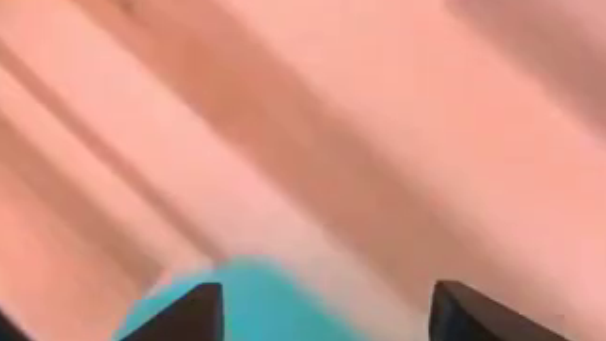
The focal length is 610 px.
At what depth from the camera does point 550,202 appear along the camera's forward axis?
21.6cm

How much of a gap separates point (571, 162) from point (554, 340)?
0.478 feet

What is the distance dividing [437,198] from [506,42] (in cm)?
5.8

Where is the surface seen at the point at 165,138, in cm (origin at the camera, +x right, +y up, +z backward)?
(-5.6, 1.3, -24.7)

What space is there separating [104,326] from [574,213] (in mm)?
201

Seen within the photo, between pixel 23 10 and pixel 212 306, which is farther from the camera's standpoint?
pixel 23 10

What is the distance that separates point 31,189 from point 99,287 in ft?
0.176

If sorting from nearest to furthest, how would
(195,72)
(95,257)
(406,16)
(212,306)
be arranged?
(212,306) < (406,16) < (195,72) < (95,257)

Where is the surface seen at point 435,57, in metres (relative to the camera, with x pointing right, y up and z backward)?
(0.045, 0.039, -0.218)

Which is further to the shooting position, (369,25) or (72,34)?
(72,34)

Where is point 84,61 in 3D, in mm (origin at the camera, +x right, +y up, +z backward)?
(-91, 45, -250)

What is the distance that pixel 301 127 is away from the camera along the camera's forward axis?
0.764 feet

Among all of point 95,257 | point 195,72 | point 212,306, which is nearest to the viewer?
point 212,306

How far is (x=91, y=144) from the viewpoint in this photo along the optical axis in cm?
25.6

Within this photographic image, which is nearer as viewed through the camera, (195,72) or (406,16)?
(406,16)

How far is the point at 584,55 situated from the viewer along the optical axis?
206 millimetres

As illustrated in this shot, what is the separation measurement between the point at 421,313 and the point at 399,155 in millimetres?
62

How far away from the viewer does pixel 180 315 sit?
0.087 m

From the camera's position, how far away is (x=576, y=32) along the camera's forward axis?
0.675 ft

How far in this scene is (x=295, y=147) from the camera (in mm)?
235

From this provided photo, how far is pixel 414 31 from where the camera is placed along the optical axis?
21.8 centimetres

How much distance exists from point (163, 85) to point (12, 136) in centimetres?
7.9

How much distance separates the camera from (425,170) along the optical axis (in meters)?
0.225
